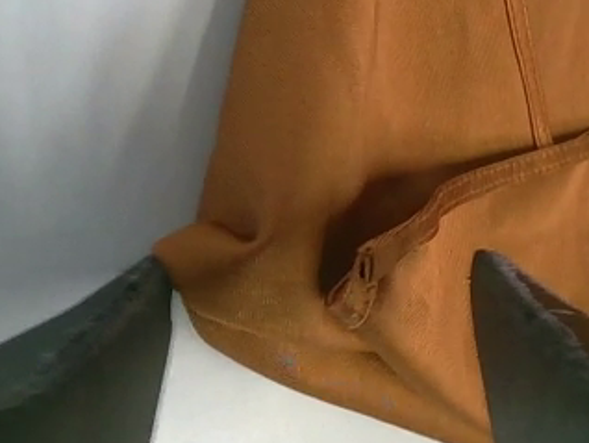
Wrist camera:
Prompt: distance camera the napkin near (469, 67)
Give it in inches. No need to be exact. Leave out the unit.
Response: 8

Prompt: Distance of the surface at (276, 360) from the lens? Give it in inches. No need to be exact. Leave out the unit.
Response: 7

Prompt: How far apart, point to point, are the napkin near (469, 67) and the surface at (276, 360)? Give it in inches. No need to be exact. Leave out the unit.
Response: 4

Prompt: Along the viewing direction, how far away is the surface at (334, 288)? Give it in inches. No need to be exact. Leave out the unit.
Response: 7

